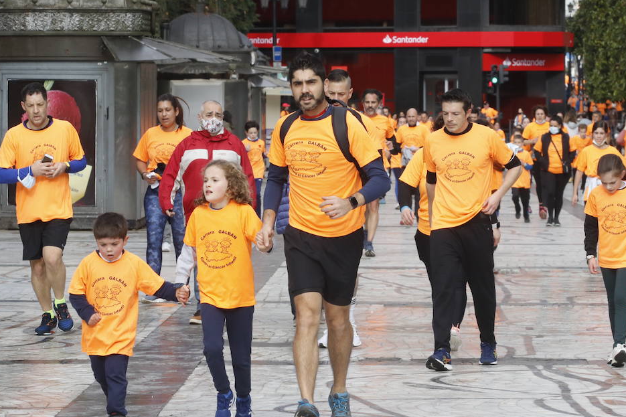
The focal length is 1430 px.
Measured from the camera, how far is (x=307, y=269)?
22.3 feet

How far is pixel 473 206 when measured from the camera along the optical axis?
8.52m

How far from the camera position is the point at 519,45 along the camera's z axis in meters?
60.3

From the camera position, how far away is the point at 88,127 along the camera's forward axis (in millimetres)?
18542

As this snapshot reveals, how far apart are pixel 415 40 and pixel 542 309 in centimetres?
4894

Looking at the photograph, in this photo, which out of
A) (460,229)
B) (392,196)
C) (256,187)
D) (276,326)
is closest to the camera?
(460,229)

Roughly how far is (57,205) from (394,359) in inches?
105

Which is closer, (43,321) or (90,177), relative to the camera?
(43,321)

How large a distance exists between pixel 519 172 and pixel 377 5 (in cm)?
5238

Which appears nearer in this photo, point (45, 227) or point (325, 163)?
point (325, 163)

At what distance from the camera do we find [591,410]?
7.18 meters

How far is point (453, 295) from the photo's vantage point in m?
8.57

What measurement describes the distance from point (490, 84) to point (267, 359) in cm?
4100

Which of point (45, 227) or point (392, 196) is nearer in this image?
point (45, 227)

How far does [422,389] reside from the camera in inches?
307

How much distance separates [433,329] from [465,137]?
1239 millimetres

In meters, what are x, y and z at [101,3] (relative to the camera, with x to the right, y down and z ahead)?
(-2.77, -2.69, 18.70)

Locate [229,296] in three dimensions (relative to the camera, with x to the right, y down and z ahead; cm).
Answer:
(-40, 42, 680)

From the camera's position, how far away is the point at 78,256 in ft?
50.3

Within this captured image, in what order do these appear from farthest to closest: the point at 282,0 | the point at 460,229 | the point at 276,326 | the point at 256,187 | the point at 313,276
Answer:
the point at 282,0 > the point at 256,187 > the point at 276,326 > the point at 460,229 > the point at 313,276

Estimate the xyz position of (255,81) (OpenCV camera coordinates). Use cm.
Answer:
(-145, -319, 3593)

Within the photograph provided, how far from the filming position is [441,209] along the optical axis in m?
8.62

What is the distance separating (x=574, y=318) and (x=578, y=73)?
70.6 meters
